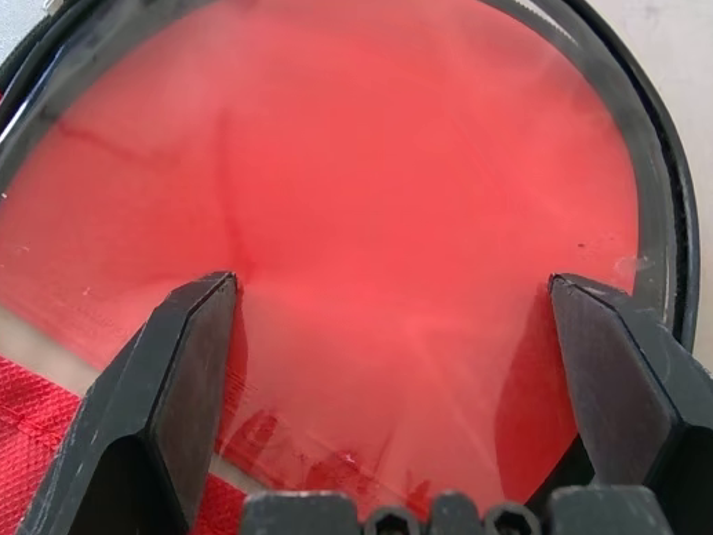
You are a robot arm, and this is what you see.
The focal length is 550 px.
- Distance from pixel (378,3) to pixel (151,84)?
Options: 0.074 meters | 0.034 meters
- 0.074 meters
- Please tell me the depth of pixel (151,84) as seen from the camera.
Options: 0.155 meters | 0.094 meters
- 0.155 meters
- Is pixel (25,148) in excess of 0.096 meters from the lens?
Options: Yes | No
- Yes
- distance from camera to pixel (378,3)?
Options: 0.086 meters | 0.168 meters
- 0.168 meters
